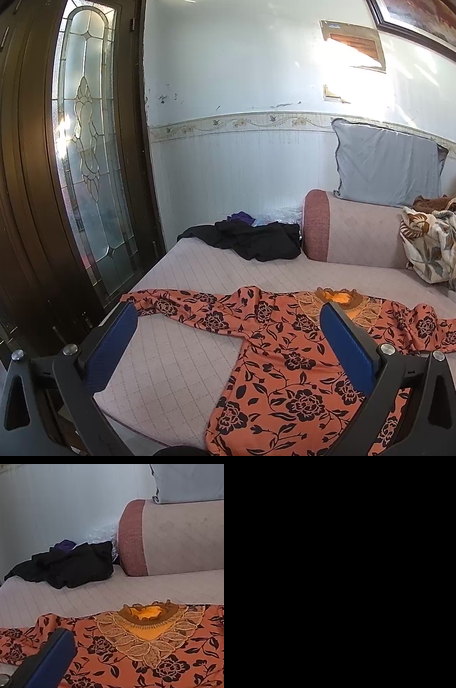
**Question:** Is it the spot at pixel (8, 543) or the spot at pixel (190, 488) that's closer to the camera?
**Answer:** The spot at pixel (190, 488)

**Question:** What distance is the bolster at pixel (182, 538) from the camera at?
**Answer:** 737 mm

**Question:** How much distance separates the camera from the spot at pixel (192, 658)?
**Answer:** 427 mm

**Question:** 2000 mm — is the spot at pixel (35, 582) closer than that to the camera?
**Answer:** Yes

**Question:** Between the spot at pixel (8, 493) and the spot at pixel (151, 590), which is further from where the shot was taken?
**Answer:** The spot at pixel (8, 493)

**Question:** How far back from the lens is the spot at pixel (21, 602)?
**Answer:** 754 mm

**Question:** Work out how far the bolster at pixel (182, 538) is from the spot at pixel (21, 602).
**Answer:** 574 mm

